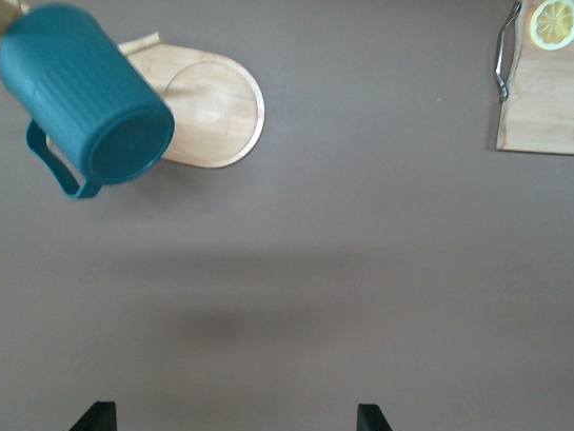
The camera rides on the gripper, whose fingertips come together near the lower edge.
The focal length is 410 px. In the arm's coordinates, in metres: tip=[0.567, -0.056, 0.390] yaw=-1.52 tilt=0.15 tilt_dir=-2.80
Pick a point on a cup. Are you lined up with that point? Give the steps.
Cup: at (86, 99)
Spot straight below the gripper: (244, 237)
Offset right in the picture ~ -0.092 m
Offset up in the picture ~ 0.138 m
Picture right, in the arm's axes = (cos(yaw), sin(yaw)) = (cos(-1.52), sin(-1.52)) = (0.051, -0.999)
Picture up, in the arm's axes = (-sin(yaw), cos(yaw)) = (0.999, 0.051)
Move = offset right * picture right + offset up * picture up = -0.092 * (0.051, -0.999) + 0.138 * (0.999, 0.051) = (0.133, 0.099) m
New position = tip + move = (0.567, -0.056) + (0.133, 0.099) = (0.700, 0.043) m
Distance to move = sqrt(0.133**2 + 0.099**2) = 0.166 m
Lined up (within 0.02 m)? 0.166 >= 0.02, so no
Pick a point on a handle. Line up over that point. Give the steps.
Handle: at (75, 192)
Spot straight below the gripper: (244, 237)
Offset right in the picture ~ -0.136 m
Offset up in the picture ~ 0.077 m
Picture right, in the arm's axes = (cos(yaw), sin(yaw)) = (cos(-1.52), sin(-1.52)) = (0.051, -0.999)
Picture up, in the arm's axes = (-sin(yaw), cos(yaw)) = (0.999, 0.051)
Move = offset right * picture right + offset up * picture up = -0.136 * (0.051, -0.999) + 0.077 * (0.999, 0.051) = (0.070, 0.140) m
New position = tip + move = (0.567, -0.056) + (0.070, 0.140) = (0.637, 0.084) m
Distance to move = sqrt(0.070**2 + 0.140**2) = 0.157 m
Lined up to begin with (within 0.02 m)? 0.157 >= 0.02, so no
